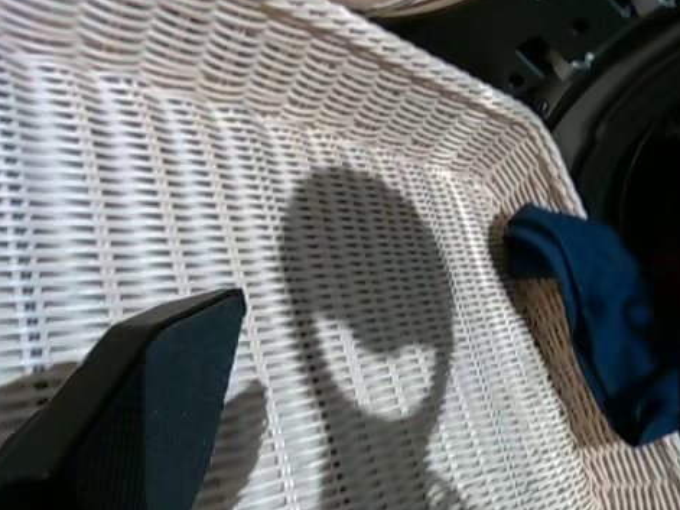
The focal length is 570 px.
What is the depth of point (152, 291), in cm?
21.7
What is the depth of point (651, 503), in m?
0.374
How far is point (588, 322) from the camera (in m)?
0.375
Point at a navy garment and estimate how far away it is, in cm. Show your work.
Position in the image: (643, 392)
Opposite edges: (532, 205), (678, 427)
Size in pixels = sqrt((678 - 532)^2 + (427 - 205)^2) = 266 px
True size ≈ 17.6 cm
Depth = focal length * true size / size in pixels = 570 * 17.6 / 266 = 37.7 cm
